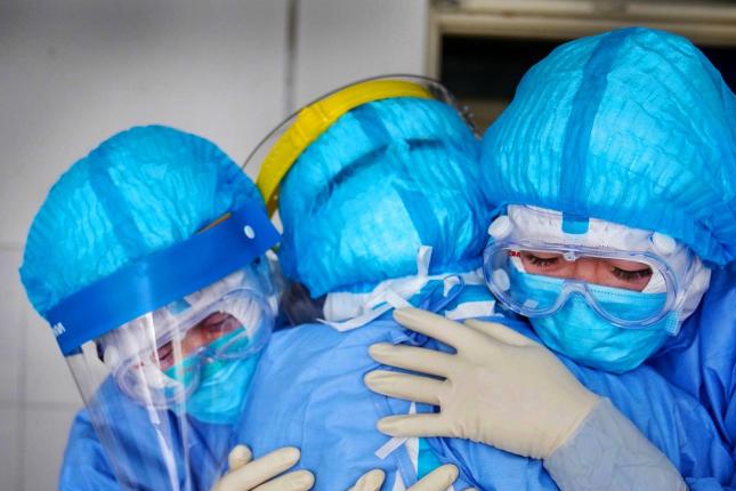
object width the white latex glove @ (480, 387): 9 cm
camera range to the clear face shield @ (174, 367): 122 cm
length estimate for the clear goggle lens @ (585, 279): 16 cm
